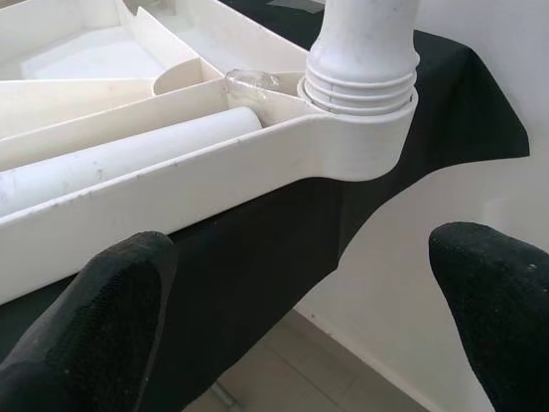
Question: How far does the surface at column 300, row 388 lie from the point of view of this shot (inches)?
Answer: In this image, the depth of the surface at column 300, row 388 is roughly 33.5 in.

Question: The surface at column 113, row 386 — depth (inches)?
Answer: Measured from the camera, the surface at column 113, row 386 is 2.7 in away.

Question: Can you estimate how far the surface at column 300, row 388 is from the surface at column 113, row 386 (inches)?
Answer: Measured in 3D, the distance from the surface at column 113, row 386 to the surface at column 300, row 388 is 33.9 in.

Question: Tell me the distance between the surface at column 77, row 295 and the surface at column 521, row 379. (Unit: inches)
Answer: The vector from the surface at column 77, row 295 to the surface at column 521, row 379 has a length of 3.0 in.

